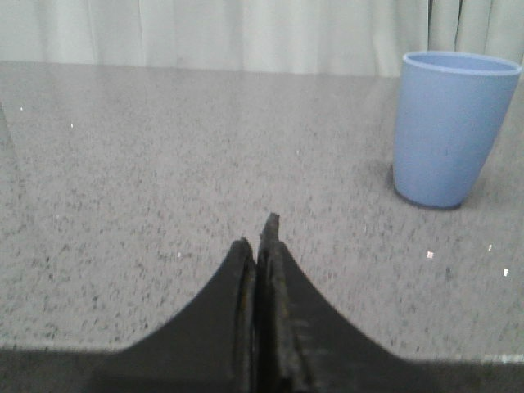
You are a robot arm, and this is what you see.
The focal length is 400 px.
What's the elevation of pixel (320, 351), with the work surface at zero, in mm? 101
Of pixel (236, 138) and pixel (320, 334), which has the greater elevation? pixel (320, 334)
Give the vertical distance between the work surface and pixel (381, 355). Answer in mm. 101
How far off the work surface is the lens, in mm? 155
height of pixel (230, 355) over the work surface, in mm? 103
